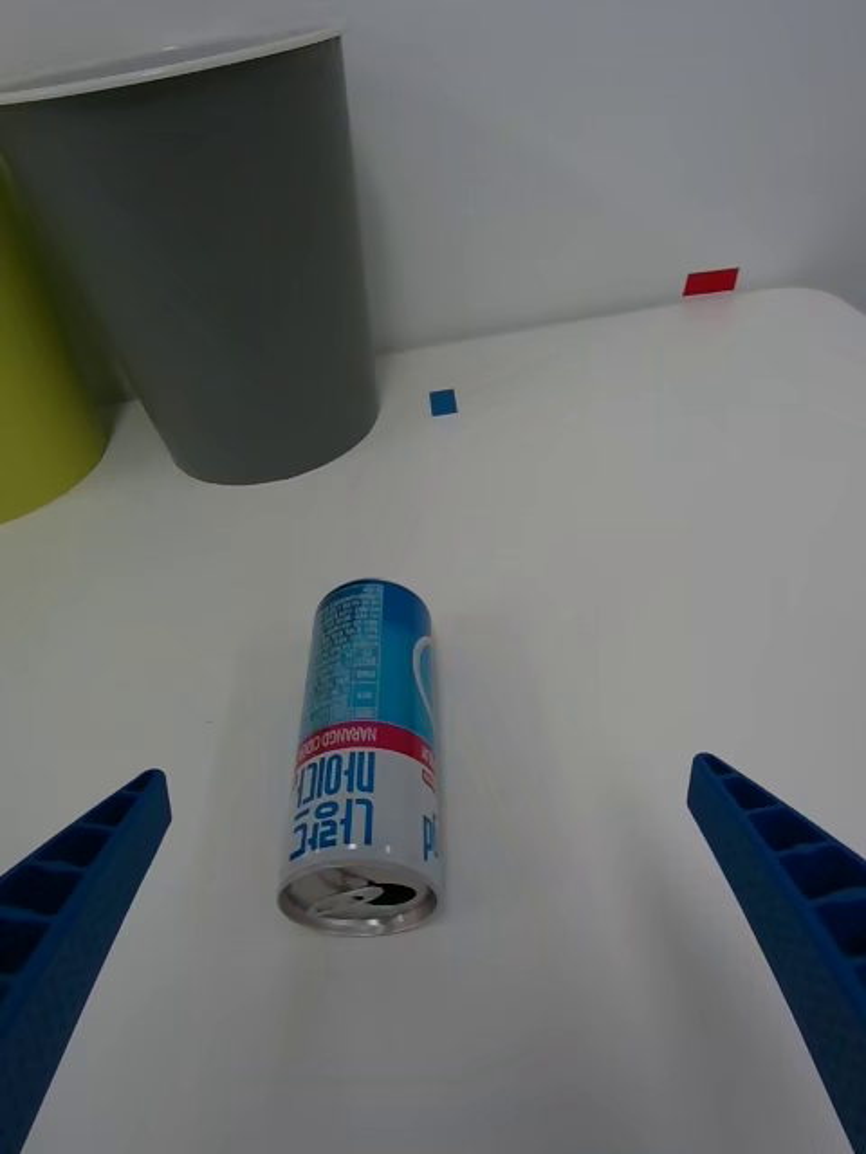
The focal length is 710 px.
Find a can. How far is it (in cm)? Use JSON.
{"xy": [365, 787], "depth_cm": 23.1}
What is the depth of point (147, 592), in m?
0.406
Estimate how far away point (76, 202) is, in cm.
35.0
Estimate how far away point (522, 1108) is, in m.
0.203
